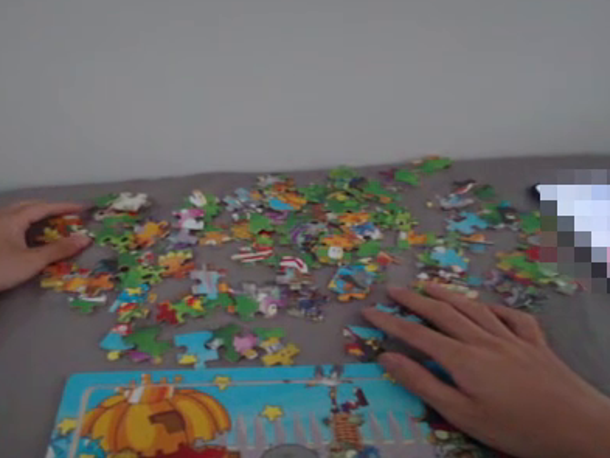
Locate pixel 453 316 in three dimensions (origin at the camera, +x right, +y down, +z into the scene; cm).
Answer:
(9.3, 7.6, 33.5)

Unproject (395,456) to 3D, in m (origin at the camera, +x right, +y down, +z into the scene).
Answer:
(0.049, 0.168, 0.280)

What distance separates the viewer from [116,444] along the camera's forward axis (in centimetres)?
26.7

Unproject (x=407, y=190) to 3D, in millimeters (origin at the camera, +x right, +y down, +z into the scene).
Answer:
(91, -47, 477)

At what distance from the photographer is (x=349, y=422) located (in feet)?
0.965

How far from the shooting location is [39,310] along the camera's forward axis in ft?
1.107

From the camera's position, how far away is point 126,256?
385mm

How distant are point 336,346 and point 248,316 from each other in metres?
0.065

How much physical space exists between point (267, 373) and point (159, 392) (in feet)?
0.228

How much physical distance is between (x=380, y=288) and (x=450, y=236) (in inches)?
3.75

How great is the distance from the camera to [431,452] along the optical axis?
284 mm

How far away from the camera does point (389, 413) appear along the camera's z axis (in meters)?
0.302

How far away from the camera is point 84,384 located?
0.294 metres

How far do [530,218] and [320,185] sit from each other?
0.593ft

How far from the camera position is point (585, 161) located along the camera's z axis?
0.520 m

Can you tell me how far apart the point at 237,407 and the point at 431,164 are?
34.3 centimetres

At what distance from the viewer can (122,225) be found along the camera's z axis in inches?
16.21

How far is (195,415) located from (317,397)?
0.075 meters
